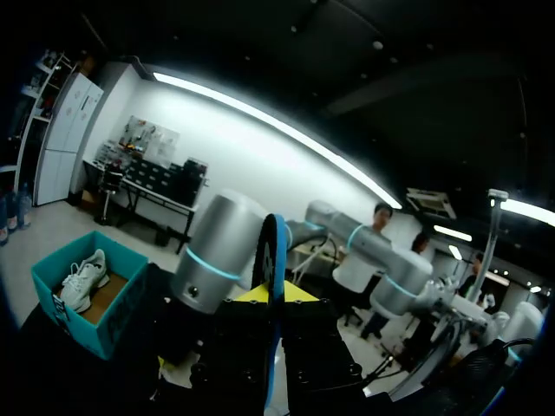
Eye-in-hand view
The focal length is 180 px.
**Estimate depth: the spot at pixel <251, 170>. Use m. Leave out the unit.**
3.1

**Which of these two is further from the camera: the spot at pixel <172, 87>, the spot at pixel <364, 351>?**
spot at pixel <172, 87>

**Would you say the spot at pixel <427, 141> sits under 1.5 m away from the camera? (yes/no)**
No

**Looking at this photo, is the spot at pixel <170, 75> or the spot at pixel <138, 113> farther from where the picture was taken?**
spot at pixel <138, 113>

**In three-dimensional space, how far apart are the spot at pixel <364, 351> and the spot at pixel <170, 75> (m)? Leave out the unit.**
4.9

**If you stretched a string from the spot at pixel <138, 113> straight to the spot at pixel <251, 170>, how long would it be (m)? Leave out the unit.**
2.5

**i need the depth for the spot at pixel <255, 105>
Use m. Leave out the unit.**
2.4

